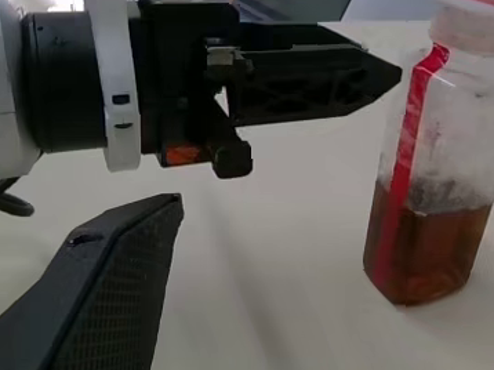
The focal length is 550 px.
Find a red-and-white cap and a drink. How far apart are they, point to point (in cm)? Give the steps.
Red-and-white cap: pixel (480, 24), depth ≈ 21.6 cm
Drink: pixel (435, 247), depth ≈ 27.1 cm
Gap across the image ≈ 9.8 cm
Depth gap = 27.1 - 21.6 = 5.5 cm
Distance = √(gap across the image² + depth gap²) = √(9.8² + 5.5²) = 11.2 cm
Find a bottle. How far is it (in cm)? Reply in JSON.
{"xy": [460, 104], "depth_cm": 22.8}
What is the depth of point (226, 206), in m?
0.343
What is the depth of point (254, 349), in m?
0.253
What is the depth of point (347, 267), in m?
0.309
